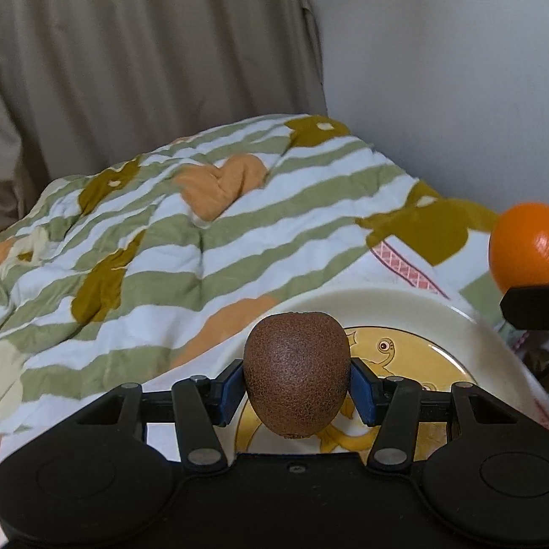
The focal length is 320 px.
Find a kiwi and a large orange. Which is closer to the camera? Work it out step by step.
Kiwi: pixel (296, 355), depth ≈ 12.9 cm
Large orange: pixel (537, 245), depth ≈ 9.7 cm
Comparison: 9.7 < 12.9
Answer: large orange
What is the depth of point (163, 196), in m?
0.634
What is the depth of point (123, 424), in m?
0.071
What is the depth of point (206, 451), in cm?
6.4
